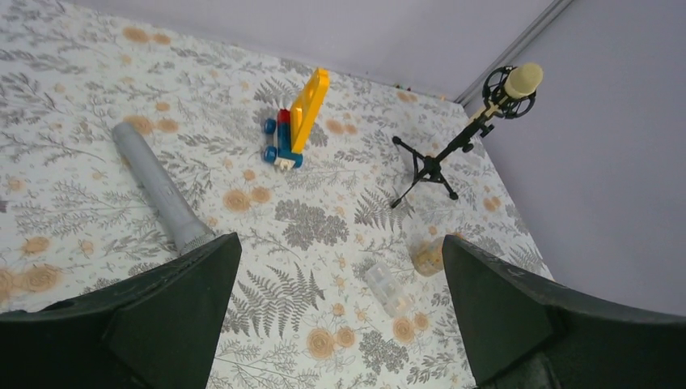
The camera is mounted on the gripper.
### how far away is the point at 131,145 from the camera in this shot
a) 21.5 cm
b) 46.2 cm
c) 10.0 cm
b

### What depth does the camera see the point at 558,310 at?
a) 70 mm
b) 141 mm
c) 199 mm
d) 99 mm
a

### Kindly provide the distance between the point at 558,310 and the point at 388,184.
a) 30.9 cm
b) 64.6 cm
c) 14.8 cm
b

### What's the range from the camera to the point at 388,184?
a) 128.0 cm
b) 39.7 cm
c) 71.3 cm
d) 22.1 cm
c

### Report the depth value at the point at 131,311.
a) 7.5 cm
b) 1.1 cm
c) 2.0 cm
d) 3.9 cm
a

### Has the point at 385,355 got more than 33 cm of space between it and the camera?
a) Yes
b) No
a

